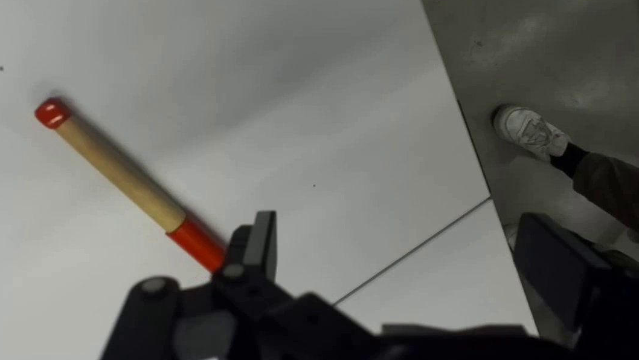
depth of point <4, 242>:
0.215 meters
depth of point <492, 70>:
1.278 meters
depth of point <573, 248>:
0.132 meters
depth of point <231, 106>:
0.232 meters
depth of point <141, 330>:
0.091 meters
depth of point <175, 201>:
0.238 meters
